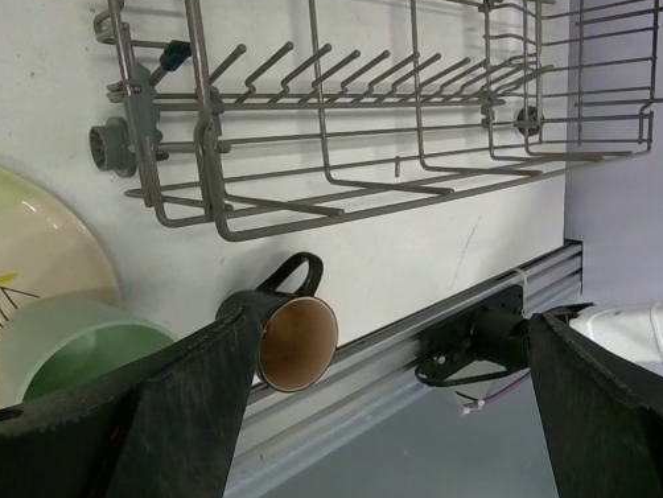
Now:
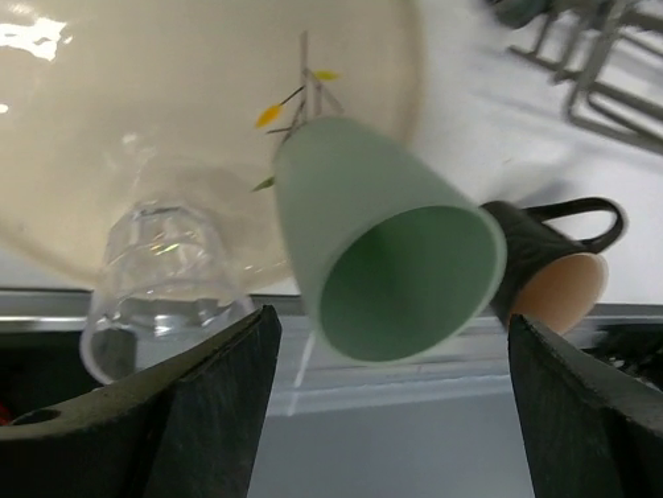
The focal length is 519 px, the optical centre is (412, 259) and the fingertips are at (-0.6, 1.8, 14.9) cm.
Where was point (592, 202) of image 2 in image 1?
[294, 260]
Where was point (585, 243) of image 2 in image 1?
[297, 291]
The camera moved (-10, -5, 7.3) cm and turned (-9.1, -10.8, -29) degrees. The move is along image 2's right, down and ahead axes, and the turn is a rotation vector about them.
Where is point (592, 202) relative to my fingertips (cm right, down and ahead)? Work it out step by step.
Same point in image 1: (294, 260)
Lens distortion: small
Without the rotation = (294, 260) rotated by (9.1, 10.8, 29) degrees = (423, 148)
Disparity in x = 423 - 592 = -169 px
Pixels from centre = 423 - 412 = 11 px
Depth = (focal length * move right - pixels from centre * move ahead) / disparity = (519 * (-10) - 11 * 7.3) / (-169) = (-5190 - 80.3) / (-169) = -5270.3 / (-169) = 31.2 cm
Right of the camera = (x - centre x) * depth / focal length = (592 - 412) * 31.2 / 519 = 10.8 cm
Down from the camera = (y - centre y) * depth / focal length = (202 - 259) * 31.2 / 519 = -3.4 cm
Offset = (right, down, depth) - fingertips = (10.8, -3.4, 31.2) - (-0.6, 1.8, 14.9) = (11.4, -5.2, 16.3) cm
Between the fingers? no
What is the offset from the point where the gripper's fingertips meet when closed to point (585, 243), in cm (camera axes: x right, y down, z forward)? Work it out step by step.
Same point in image 1: (297, 291)
Lens distortion: small
Without the rotation = (297, 291) rotated by (9.1, 10.8, 29) degrees = (412, 177)
Disparity in x = 412 - 585 = -173 px
Pixels from centre = 412 - 412 = 0 px
Depth = (focal length * move right - pixels from centre * move ahead) / disparity = (519 * (-10) - 0 * 7.3) / (-173) = (-5190 - 0) / (-173) = -5190 / (-173) = 30.0 cm
Right of the camera = (x - centre x) * depth / focal length = (585 - 412) * 30.0 / 519 = 10.0 cm
Down from the camera = (y - centre y) * depth / focal length = (243 - 259) * 30.0 / 519 = -0.9 cm
Offset = (right, down, depth) - fingertips = (10.0, -0.9, 30.0) - (-0.6, 1.8, 14.9) = (10.6, -2.7, 15.1) cm
Between the fingers? no
